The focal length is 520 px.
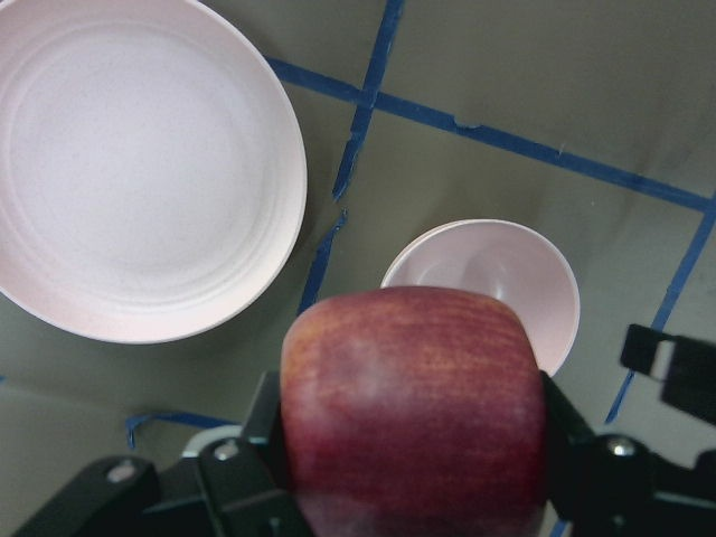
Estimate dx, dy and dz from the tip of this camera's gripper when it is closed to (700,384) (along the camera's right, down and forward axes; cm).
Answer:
(10.9, 0.4, 3.0)

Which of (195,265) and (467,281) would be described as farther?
(467,281)

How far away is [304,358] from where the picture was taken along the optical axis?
133mm

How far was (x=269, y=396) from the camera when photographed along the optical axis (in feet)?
0.436

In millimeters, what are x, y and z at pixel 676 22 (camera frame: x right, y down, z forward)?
(186, -147, 313)

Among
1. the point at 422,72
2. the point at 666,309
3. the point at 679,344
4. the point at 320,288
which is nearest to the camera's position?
the point at 679,344

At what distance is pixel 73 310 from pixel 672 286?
1.282 ft

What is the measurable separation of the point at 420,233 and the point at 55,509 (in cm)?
27.1

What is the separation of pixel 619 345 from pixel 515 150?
16.3 centimetres

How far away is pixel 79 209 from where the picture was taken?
1.007 ft

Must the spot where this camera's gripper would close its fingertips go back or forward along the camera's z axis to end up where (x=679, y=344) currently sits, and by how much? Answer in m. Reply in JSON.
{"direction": "forward", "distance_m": 0.042}

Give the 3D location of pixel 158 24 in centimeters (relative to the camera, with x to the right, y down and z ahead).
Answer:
(-11.0, -12.7, 27.4)

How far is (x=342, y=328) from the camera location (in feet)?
0.440

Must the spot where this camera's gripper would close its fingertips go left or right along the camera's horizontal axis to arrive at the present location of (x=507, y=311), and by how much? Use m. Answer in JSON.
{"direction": "right", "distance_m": 0.028}

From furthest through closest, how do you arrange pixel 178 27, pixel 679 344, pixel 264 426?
pixel 178 27 → pixel 679 344 → pixel 264 426

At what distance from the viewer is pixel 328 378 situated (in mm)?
125

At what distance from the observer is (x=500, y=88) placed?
1.033 feet

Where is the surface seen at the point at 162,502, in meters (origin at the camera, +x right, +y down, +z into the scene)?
(-0.039, 0.045, 0.099)

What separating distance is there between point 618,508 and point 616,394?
1.112ft

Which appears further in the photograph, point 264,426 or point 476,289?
point 476,289

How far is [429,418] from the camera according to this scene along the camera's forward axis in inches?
4.63

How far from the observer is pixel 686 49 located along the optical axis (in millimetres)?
318

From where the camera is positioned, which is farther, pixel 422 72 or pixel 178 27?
pixel 422 72

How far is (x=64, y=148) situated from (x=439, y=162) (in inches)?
8.62

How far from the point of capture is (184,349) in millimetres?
345

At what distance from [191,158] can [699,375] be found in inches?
10.71

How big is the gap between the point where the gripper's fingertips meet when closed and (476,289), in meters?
0.203
